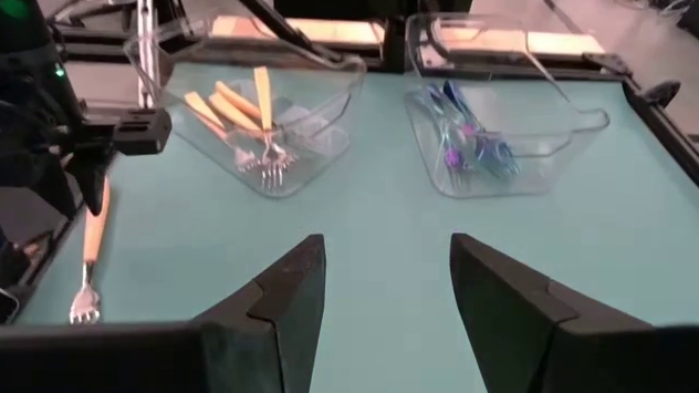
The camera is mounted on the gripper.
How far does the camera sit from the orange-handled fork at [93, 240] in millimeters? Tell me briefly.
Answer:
The range from the camera to the orange-handled fork at [93, 240] is 355 mm.
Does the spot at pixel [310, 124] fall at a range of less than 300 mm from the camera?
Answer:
no
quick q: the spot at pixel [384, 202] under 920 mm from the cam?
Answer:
yes
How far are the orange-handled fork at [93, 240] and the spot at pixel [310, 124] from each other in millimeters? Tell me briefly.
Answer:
The distance from the orange-handled fork at [93, 240] to the spot at pixel [310, 124] is 282 mm.
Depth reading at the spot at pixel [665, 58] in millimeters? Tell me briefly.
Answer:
The depth of the spot at pixel [665, 58] is 2379 mm.
